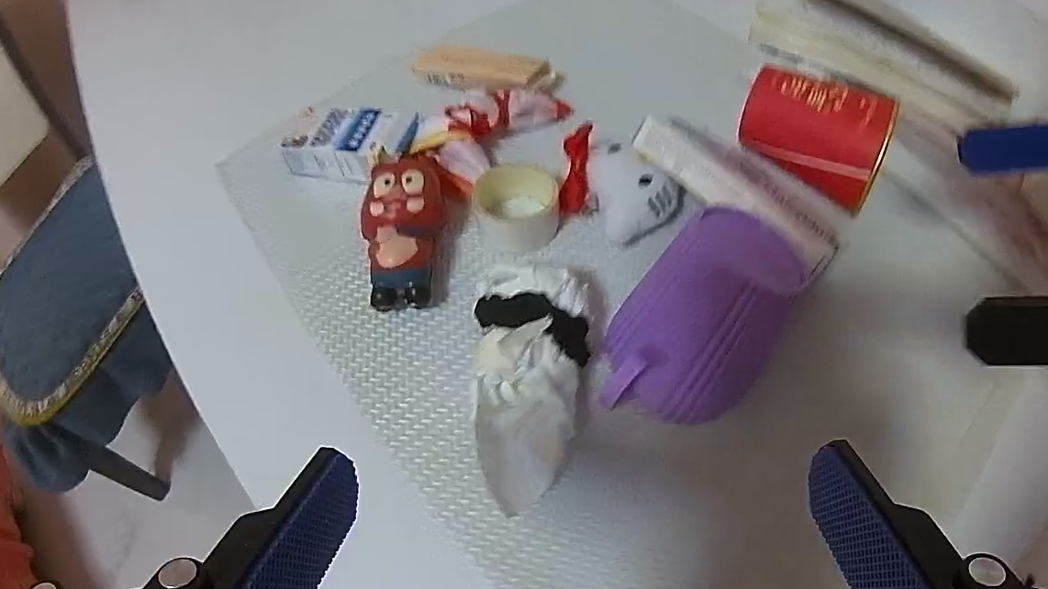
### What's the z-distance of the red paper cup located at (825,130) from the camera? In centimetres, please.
It's 26.3 cm away.

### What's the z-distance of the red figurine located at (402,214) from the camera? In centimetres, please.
It's 24.5 cm away.

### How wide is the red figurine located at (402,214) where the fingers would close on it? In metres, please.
Best guess: 0.036 m.

